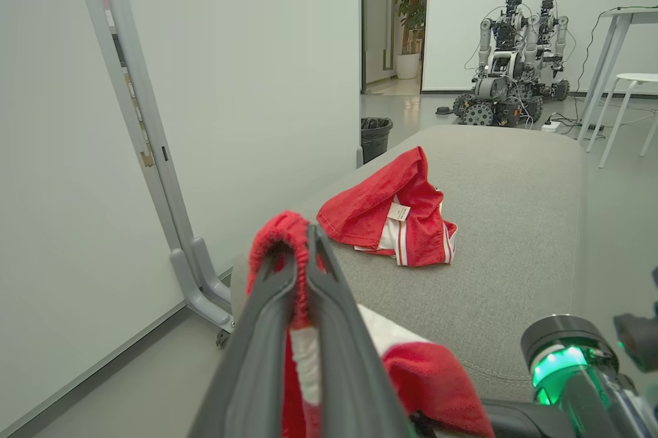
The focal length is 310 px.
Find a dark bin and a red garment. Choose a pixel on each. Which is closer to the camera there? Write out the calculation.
Dark bin: pixel (382, 125), depth ≈ 159.2 cm
Red garment: pixel (416, 239), depth ≈ 45.6 cm
Depths: 45.6 < 159.2
Answer: red garment
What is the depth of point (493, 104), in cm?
233.3
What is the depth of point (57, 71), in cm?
54.6
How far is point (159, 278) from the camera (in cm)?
80.6
